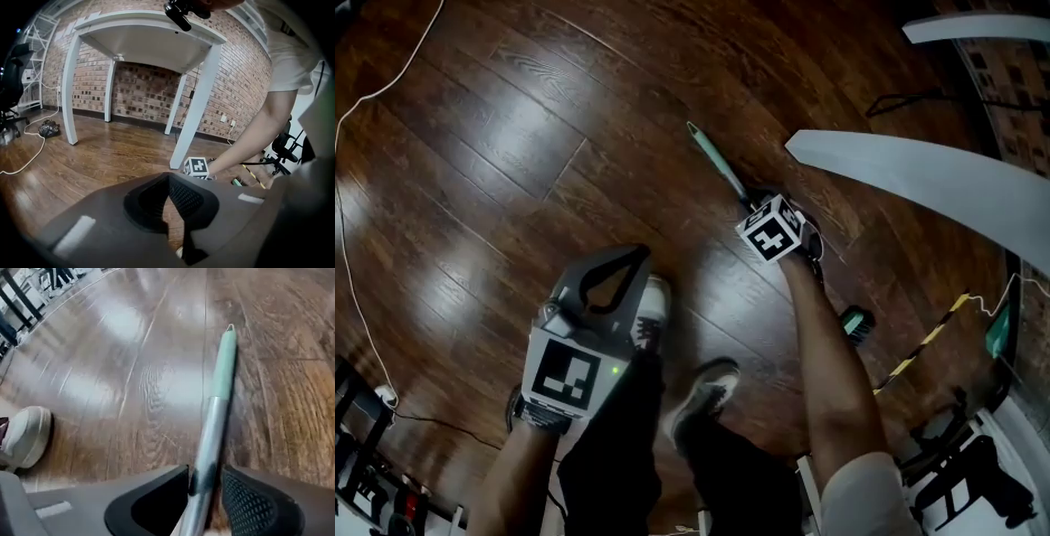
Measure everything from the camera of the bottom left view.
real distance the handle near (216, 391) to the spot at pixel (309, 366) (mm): 126
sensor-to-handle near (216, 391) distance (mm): 129
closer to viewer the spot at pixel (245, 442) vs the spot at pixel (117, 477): spot at pixel (245, 442)
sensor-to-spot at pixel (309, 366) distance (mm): 106
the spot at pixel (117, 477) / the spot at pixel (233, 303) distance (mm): 317
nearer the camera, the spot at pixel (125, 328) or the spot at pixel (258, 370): spot at pixel (258, 370)
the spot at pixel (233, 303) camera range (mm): 199
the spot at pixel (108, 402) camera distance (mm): 188
